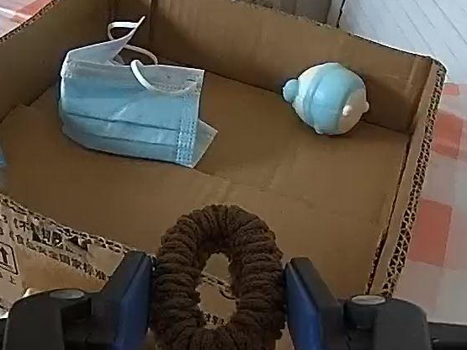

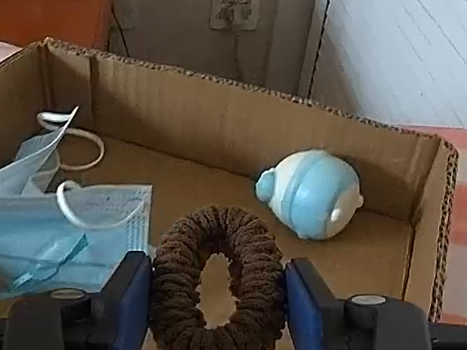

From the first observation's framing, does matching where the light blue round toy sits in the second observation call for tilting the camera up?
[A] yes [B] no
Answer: [A] yes
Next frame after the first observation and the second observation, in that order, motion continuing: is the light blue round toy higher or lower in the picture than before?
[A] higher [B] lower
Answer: [B] lower
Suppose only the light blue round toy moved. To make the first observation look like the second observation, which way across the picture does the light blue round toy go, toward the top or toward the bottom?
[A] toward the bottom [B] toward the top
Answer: [A] toward the bottom
